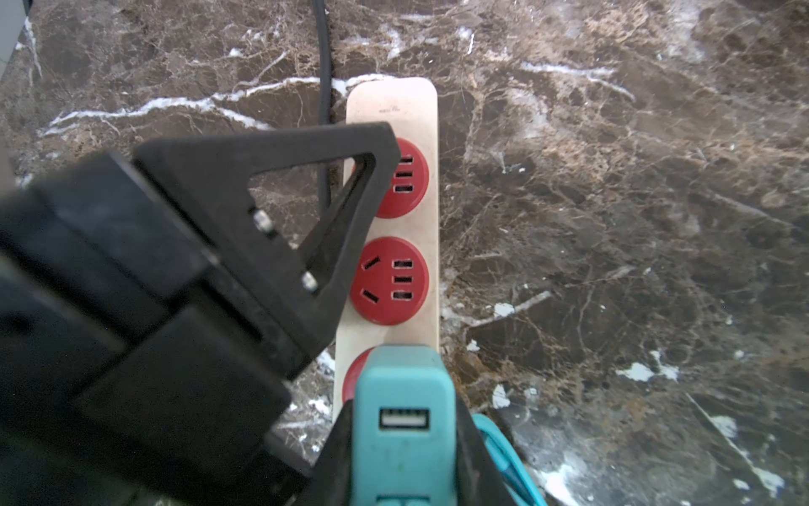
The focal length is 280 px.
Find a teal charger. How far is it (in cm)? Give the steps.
Pixel: (403, 431)
Endpoints: (353, 425), (455, 425)
Size in pixels = 455 - 353 = 102 px
Real size ≈ 2.5 cm
Distance from the camera = focal length × real size / size in pixels = 280 × 2.5 / 102 = 6.9 cm
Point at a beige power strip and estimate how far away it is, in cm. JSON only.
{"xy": [400, 102], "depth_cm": 13.8}
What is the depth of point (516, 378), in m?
0.14
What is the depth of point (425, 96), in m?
0.14
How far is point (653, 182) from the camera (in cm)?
14.0
